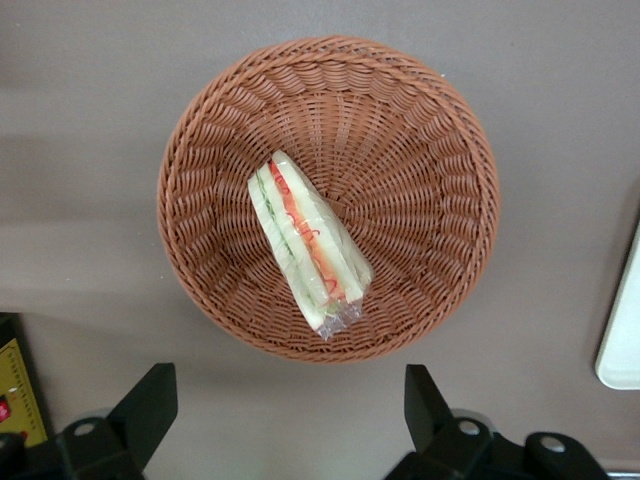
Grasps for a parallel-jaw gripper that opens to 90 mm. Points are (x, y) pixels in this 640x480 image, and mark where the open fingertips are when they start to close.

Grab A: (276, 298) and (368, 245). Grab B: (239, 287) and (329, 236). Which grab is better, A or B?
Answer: A

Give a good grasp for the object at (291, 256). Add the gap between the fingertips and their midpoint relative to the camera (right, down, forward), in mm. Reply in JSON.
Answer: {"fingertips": [[279, 297], [365, 246]], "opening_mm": 81, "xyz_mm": [-1, 22, 304]}

